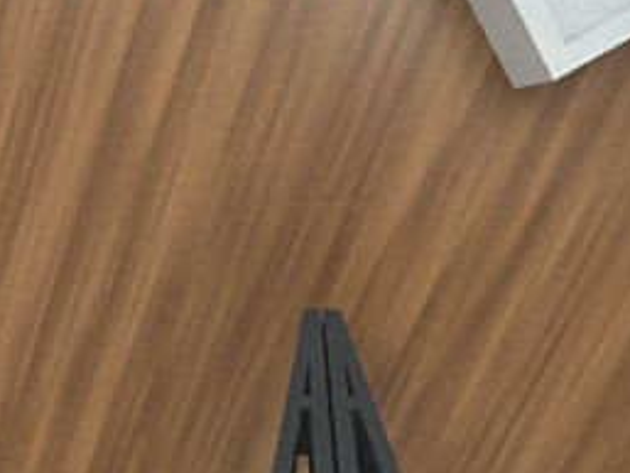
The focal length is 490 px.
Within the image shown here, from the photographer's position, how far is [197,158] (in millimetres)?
125

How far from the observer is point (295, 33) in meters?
0.117

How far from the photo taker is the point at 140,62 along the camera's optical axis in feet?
0.394

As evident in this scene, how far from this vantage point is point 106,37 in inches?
4.69

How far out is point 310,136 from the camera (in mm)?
122

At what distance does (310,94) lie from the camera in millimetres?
120

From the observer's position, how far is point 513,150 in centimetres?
12.1

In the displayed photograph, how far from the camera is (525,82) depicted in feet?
0.358

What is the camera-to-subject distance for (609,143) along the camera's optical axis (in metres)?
0.119

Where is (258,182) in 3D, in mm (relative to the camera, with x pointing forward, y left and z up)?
(126, 15, 15)
